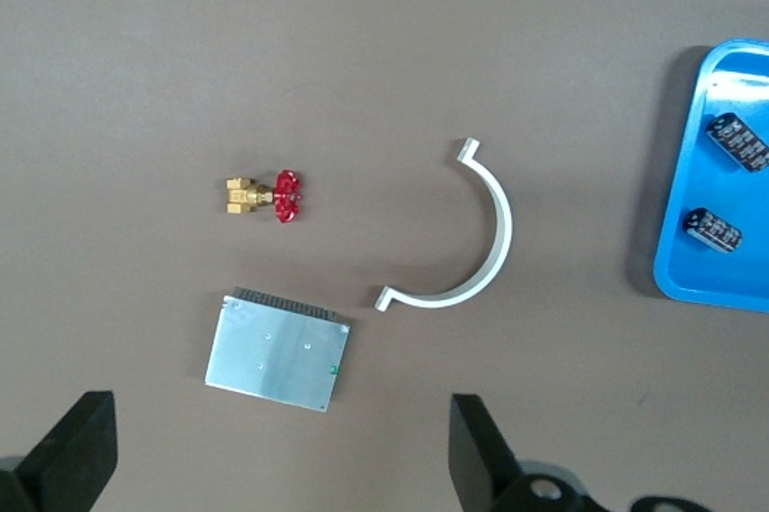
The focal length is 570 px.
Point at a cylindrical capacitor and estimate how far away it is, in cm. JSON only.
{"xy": [715, 233], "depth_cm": 56.8}
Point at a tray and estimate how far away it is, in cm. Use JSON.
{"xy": [741, 73], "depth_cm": 57.0}
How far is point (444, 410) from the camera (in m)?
0.626
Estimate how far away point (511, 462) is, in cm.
11.7
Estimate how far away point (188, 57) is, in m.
0.570
